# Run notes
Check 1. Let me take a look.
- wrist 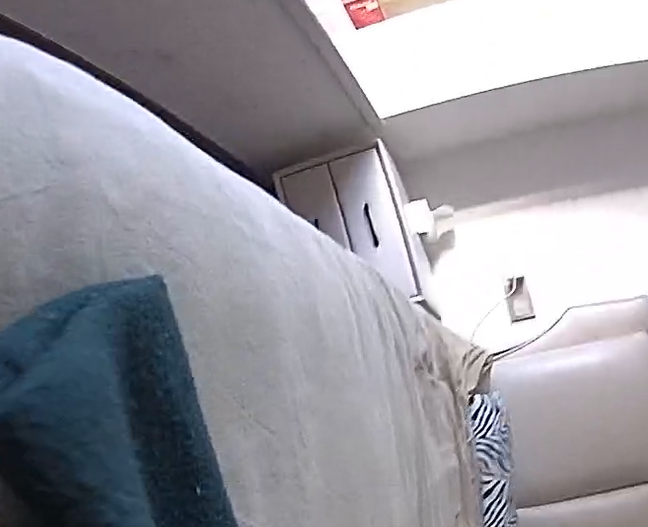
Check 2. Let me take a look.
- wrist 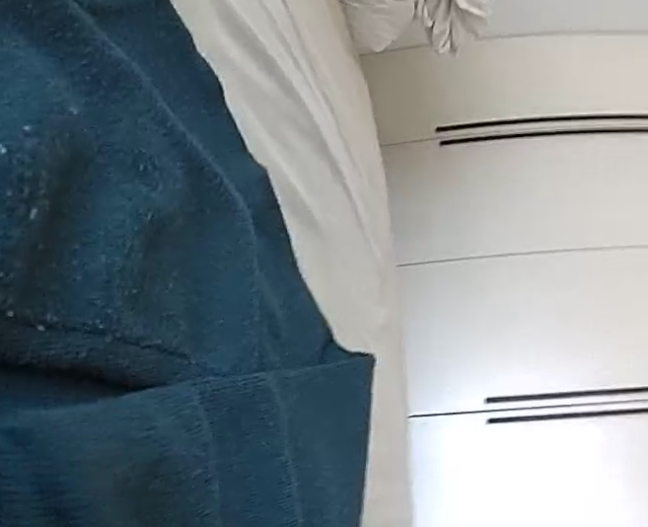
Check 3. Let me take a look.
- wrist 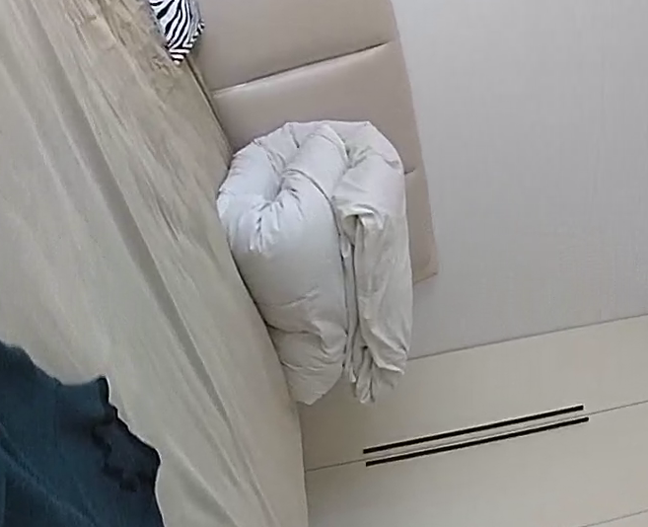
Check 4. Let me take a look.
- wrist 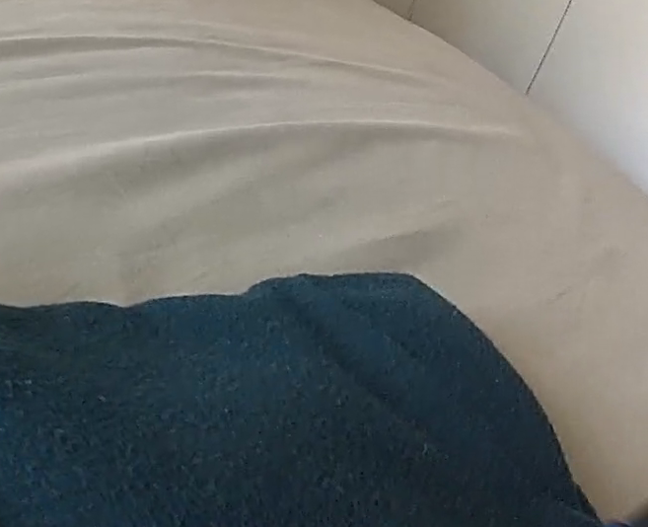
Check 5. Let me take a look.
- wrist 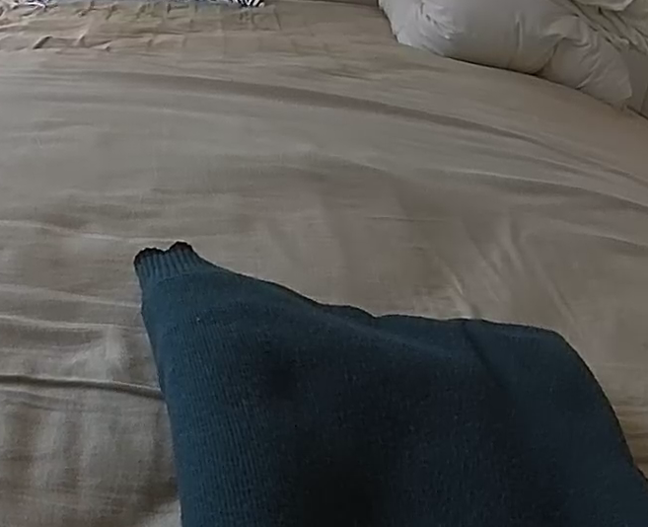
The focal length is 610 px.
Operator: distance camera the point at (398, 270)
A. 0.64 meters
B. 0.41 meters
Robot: B. 0.41 meters
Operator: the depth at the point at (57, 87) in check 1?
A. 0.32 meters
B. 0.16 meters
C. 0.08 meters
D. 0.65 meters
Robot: B. 0.16 meters
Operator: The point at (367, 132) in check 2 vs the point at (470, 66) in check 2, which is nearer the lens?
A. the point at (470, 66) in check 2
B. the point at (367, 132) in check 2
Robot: B. the point at (367, 132) in check 2
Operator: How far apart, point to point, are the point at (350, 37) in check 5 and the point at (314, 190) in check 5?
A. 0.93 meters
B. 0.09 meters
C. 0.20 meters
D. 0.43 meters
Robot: A. 0.93 meters
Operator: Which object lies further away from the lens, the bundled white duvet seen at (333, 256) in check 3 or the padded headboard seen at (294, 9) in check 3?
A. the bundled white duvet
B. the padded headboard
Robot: B. the padded headboard
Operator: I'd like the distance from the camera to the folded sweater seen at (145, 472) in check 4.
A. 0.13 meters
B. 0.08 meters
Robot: A. 0.13 meters
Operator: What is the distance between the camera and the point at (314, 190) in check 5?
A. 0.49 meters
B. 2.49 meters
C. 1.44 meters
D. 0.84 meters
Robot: A. 0.49 meters
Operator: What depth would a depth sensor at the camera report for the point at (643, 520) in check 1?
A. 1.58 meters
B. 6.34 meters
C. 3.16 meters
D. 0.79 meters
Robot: A. 1.58 meters
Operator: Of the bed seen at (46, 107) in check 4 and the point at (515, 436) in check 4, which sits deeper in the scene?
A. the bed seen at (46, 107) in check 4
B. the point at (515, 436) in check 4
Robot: A. the bed seen at (46, 107) in check 4
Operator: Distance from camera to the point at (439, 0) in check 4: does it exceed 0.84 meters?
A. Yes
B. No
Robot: A. Yes
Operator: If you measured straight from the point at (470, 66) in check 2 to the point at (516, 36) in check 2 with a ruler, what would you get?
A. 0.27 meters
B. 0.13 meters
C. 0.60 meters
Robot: A. 0.27 meters
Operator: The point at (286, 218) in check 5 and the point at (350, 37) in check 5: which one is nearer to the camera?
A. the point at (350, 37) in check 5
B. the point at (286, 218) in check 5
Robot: B. the point at (286, 218) in check 5
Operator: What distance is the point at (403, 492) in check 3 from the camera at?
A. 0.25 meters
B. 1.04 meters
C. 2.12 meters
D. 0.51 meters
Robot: C. 2.12 meters
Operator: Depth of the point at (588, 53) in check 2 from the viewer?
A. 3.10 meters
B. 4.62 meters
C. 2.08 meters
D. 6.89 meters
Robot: C. 2.08 meters
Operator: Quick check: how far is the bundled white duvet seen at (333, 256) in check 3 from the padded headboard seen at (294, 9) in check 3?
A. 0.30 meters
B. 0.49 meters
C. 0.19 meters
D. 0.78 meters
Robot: D. 0.78 meters
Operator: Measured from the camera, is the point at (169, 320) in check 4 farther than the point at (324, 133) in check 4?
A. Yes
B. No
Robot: B. No
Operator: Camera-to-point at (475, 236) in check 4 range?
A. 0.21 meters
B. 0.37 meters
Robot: B. 0.37 meters
